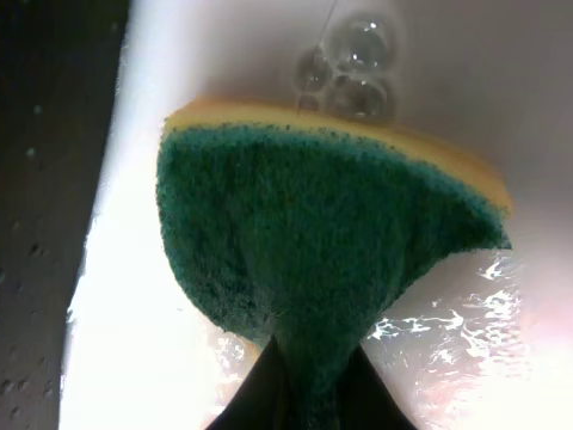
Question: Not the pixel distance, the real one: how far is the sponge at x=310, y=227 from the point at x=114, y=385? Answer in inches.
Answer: ~3.3 in

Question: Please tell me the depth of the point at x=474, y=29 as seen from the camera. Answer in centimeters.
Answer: Around 7.2 cm.

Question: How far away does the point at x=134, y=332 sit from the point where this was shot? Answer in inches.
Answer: Its depth is about 4.2 in.

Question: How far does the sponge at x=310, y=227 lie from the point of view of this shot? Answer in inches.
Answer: I'd say 2.8 in.

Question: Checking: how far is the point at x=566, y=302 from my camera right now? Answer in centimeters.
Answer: Roughly 8.6 cm from the viewpoint.

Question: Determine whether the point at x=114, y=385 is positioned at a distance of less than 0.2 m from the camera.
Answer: Yes

